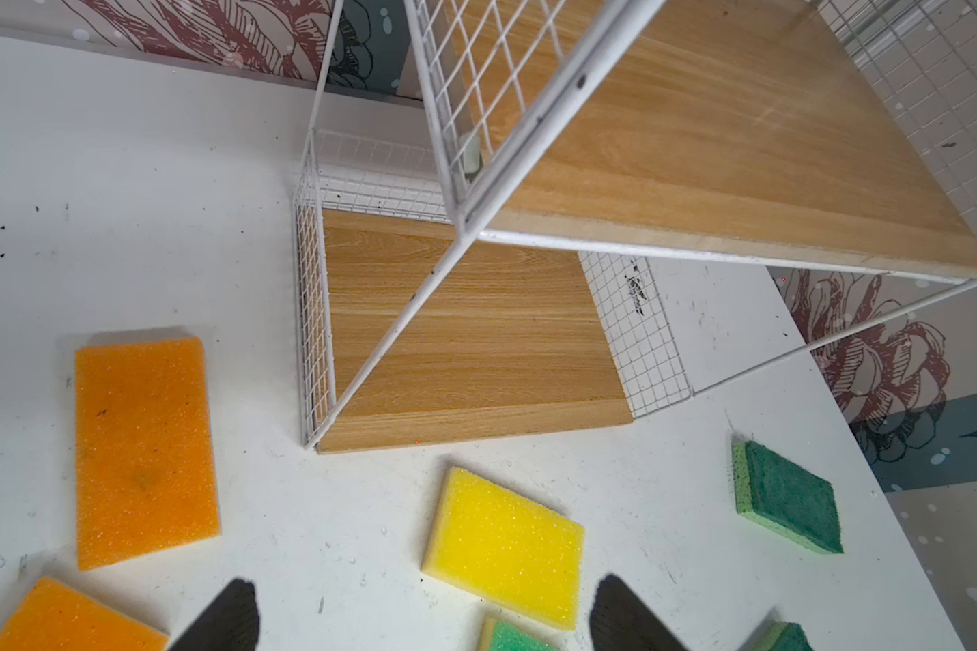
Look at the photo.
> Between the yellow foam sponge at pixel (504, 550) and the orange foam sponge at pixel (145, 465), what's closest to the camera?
The orange foam sponge
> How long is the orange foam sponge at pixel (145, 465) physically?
11 cm
